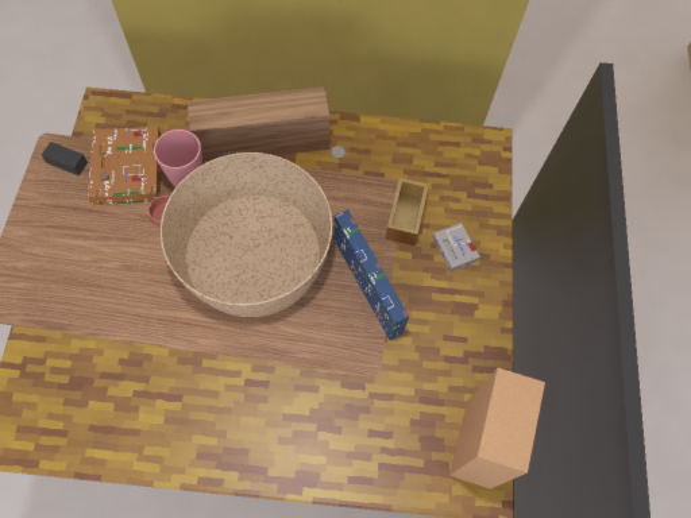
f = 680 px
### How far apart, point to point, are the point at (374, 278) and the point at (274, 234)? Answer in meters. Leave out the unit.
0.21

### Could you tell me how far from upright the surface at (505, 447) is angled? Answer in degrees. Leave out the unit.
90

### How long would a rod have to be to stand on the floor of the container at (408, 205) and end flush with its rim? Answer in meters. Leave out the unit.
0.04

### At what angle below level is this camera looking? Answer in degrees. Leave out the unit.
66

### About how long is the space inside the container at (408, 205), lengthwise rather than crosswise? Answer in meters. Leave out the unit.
0.08

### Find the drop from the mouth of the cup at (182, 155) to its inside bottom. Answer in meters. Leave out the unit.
0.10

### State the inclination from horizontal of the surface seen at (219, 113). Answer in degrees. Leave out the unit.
0

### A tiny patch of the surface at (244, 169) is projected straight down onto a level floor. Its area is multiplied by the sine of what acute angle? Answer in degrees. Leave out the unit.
9

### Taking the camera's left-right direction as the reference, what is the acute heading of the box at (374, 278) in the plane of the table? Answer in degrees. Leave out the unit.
63

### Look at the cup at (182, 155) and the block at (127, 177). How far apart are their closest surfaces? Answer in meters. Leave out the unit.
0.02

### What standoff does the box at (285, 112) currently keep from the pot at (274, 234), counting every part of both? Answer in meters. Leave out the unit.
0.05

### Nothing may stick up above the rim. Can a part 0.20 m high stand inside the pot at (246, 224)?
No

